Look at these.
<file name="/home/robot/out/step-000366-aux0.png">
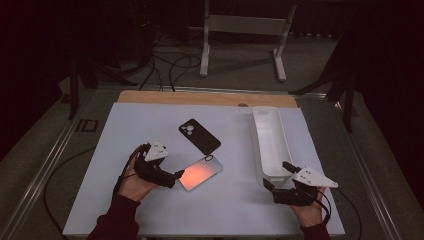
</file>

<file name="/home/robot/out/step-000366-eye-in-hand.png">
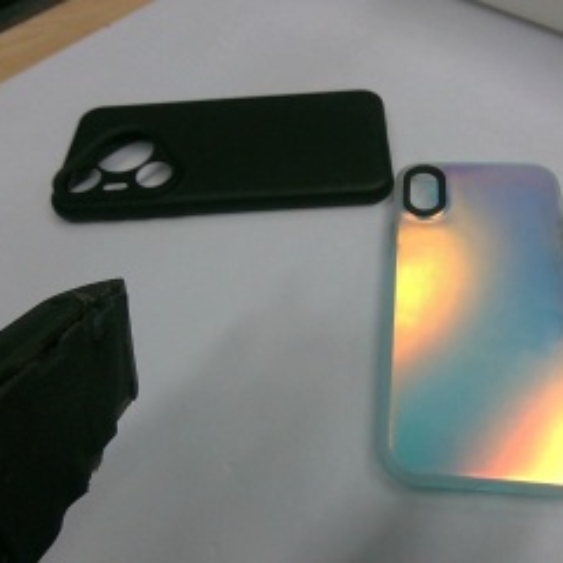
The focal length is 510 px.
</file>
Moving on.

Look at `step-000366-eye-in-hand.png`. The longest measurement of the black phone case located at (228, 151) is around 159 mm.
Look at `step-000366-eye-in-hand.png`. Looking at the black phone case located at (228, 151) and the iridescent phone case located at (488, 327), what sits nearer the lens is the iridescent phone case.
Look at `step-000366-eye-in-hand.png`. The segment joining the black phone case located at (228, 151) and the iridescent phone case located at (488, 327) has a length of 150 mm.
